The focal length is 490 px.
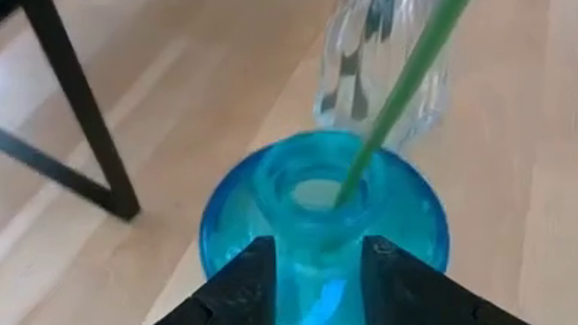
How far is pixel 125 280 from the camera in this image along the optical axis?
21.4 cm

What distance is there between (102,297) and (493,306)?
0.182 meters

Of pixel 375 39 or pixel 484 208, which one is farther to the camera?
pixel 484 208

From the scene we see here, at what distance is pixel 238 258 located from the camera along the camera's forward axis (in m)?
0.090

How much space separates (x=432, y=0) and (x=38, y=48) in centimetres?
27.3

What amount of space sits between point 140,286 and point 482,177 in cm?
17.3

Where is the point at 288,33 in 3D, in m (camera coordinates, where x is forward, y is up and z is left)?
(0.335, 0.088, 0.001)

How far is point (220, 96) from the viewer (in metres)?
0.295

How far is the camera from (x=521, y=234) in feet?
0.732

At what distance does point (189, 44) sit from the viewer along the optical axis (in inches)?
13.12

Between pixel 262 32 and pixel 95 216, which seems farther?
pixel 262 32

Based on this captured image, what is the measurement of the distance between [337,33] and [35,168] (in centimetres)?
18.0

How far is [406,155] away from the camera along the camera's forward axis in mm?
257

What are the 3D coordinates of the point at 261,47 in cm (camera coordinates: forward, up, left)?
(32.8, 7.7, 1.9)

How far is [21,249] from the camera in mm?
227

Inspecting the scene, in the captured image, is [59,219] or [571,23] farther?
[571,23]

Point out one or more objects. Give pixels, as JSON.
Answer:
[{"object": "blue glass vase", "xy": [322, 252]}]

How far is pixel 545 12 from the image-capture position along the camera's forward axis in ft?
1.100
